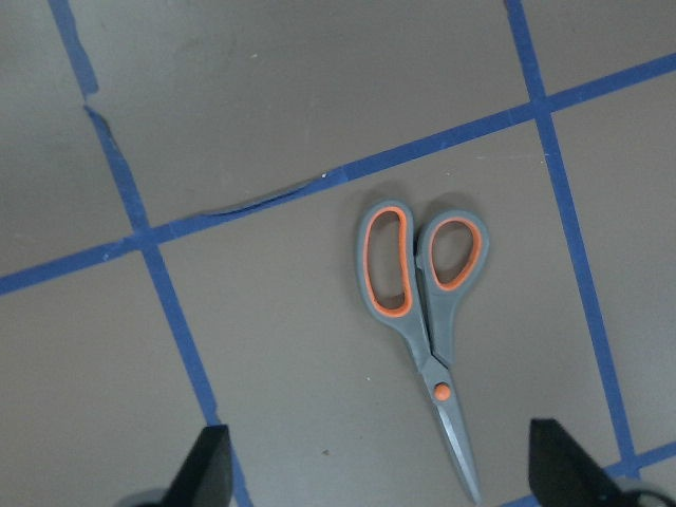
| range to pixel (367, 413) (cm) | 29.8 |
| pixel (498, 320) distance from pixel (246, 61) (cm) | 20.9 |
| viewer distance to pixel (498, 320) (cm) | 29.7 |
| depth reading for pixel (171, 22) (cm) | 26.3 |
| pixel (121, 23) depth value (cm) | 26.1 |
